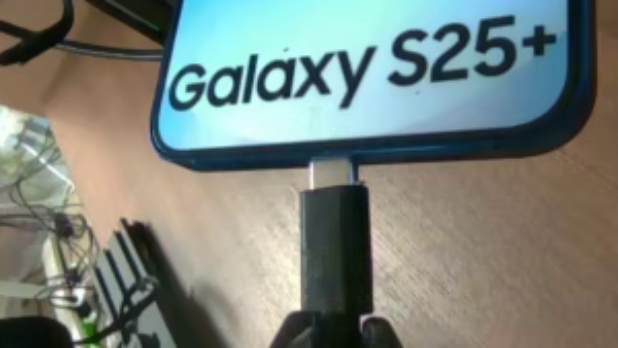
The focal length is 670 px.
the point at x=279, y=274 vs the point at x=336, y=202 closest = point at x=336, y=202
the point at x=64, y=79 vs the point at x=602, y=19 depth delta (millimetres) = 556
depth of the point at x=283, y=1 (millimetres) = 115
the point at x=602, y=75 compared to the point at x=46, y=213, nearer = point at x=602, y=75
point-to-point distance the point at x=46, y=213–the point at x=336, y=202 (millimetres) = 3119
